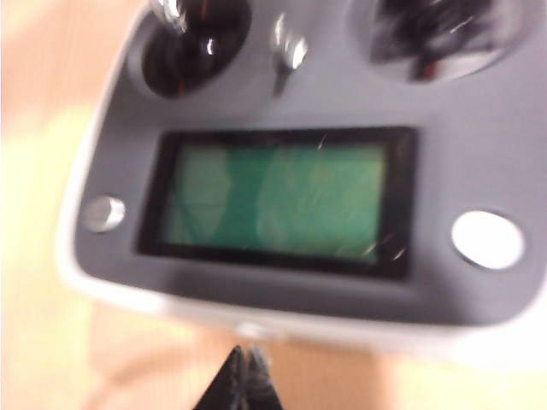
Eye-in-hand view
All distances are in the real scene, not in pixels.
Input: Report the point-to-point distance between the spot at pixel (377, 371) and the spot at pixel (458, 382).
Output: Around 2.4 centimeters.
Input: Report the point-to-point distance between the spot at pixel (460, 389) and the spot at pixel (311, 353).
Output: Around 4.7 centimeters.
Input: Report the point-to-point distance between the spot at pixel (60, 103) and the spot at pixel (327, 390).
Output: Around 24.0 centimeters.
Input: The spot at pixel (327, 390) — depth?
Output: It's 12.9 centimeters away.
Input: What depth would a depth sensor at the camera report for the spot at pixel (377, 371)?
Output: Its depth is about 12.7 centimeters.
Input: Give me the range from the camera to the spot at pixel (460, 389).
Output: Its depth is about 11.7 centimeters.
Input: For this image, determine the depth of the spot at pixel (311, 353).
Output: Somewhere near 13.7 centimeters.
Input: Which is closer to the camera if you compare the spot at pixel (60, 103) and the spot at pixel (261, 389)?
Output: The spot at pixel (261, 389) is nearer the lens.
